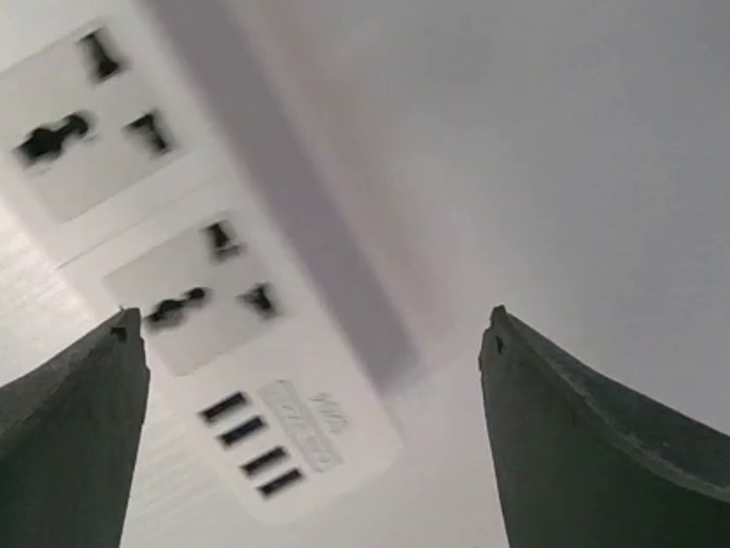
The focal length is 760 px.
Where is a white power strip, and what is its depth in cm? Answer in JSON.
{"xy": [149, 168], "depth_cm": 16.6}
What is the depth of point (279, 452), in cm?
20.5
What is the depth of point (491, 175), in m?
0.217
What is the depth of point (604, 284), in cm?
24.2
